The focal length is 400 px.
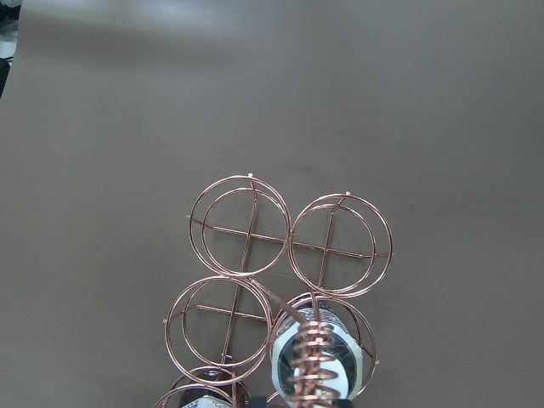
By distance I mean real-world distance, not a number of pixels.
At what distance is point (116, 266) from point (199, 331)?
4.69 inches

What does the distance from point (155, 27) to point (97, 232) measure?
0.850ft

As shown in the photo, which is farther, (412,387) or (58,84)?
(58,84)

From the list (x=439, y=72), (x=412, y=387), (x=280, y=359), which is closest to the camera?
(x=280, y=359)

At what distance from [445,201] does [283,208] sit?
7.24 inches

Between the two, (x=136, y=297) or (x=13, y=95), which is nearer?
(x=136, y=297)

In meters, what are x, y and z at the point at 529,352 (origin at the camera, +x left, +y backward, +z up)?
(-0.276, -0.422, -0.157)

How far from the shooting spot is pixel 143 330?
0.44 metres

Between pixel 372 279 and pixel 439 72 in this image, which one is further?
pixel 439 72

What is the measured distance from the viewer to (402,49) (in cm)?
47.5

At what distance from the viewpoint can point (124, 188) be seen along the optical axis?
0.46 metres

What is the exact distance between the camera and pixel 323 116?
466mm

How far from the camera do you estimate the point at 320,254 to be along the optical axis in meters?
0.44

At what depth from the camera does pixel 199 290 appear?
1.447ft

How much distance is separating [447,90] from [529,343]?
29.7 cm

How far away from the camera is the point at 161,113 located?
0.47 metres

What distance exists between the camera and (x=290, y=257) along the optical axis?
0.44 m

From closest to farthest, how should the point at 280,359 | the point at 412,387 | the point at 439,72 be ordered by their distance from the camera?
the point at 280,359, the point at 412,387, the point at 439,72

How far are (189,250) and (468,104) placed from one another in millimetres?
366

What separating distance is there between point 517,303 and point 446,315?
7.9cm

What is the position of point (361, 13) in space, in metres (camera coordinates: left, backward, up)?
(-0.109, -0.484, 0.237)

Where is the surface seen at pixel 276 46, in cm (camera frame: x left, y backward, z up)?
(-0.5, -48.0, 19.4)

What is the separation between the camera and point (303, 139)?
1.517ft
